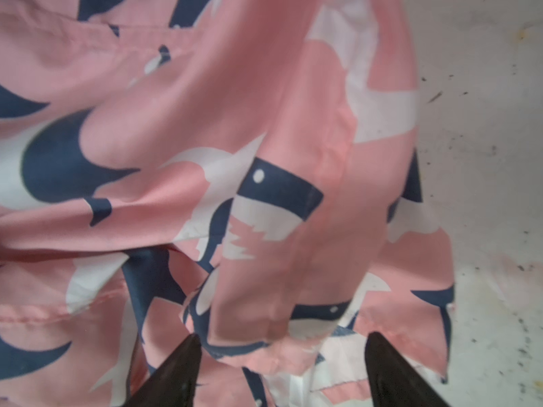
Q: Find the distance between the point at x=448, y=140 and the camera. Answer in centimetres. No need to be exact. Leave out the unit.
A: 15
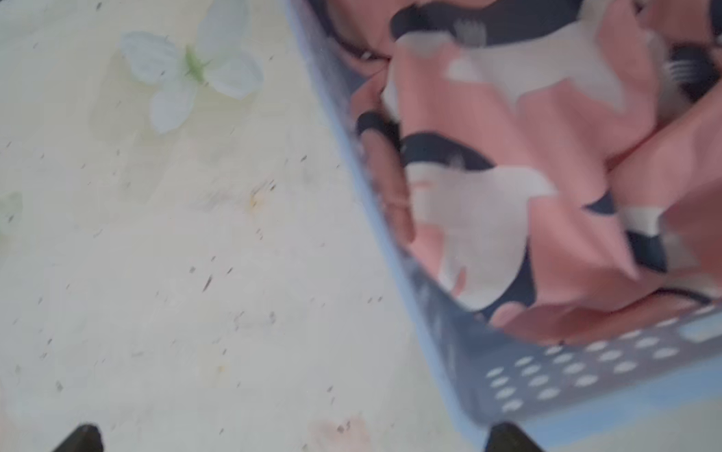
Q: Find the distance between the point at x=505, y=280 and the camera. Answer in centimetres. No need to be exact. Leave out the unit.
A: 22
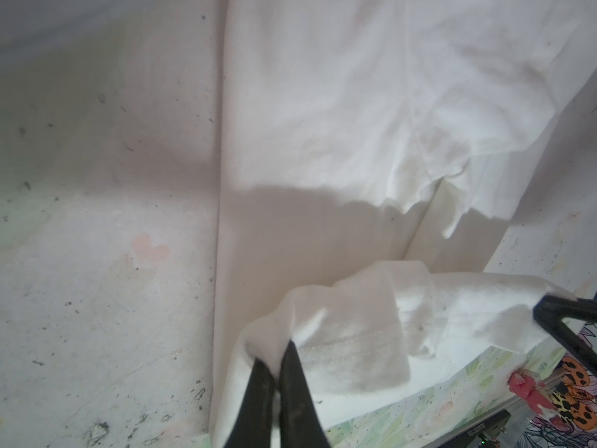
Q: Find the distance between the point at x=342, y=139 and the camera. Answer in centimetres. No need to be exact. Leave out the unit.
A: 12
